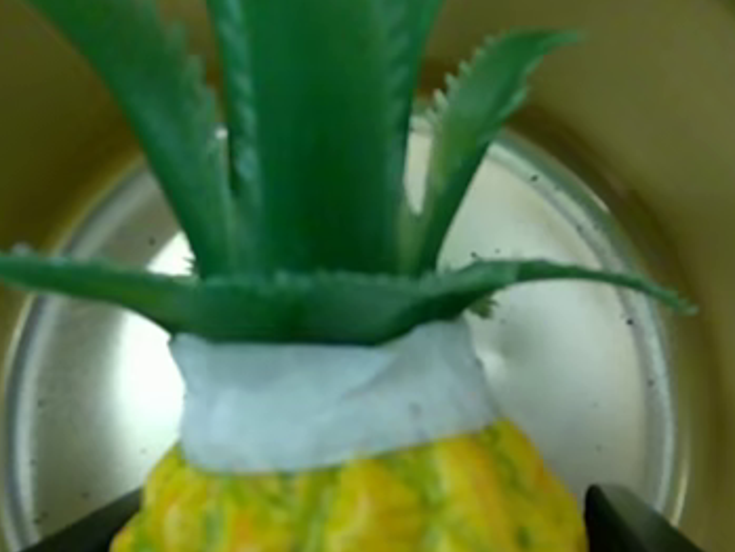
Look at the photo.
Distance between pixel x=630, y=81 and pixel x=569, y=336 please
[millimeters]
Approx. 50 mm.

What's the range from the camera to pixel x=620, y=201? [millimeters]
Approx. 143 mm.

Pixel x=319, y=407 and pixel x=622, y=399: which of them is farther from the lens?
Pixel x=622, y=399.

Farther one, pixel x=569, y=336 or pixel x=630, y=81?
Pixel x=569, y=336.

